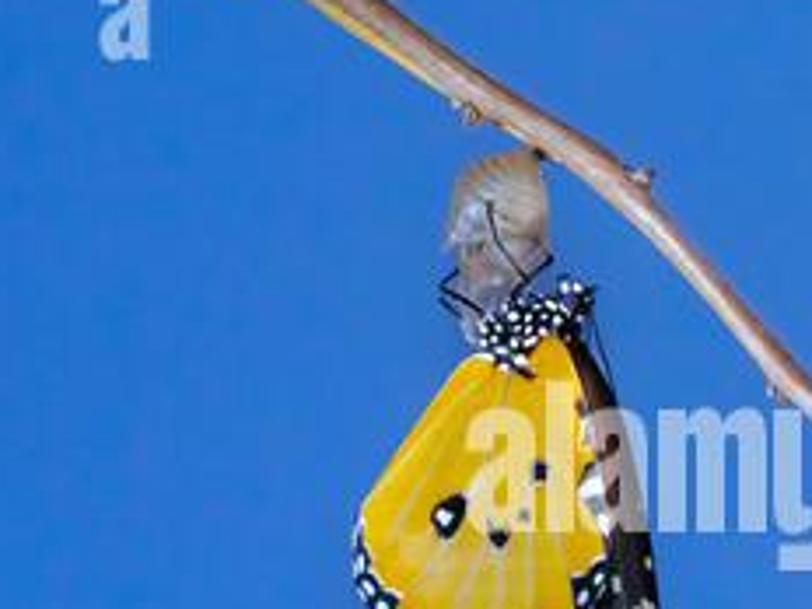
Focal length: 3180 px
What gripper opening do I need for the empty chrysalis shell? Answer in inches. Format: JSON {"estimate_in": 0.3}
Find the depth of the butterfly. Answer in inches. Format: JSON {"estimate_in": 10.7}
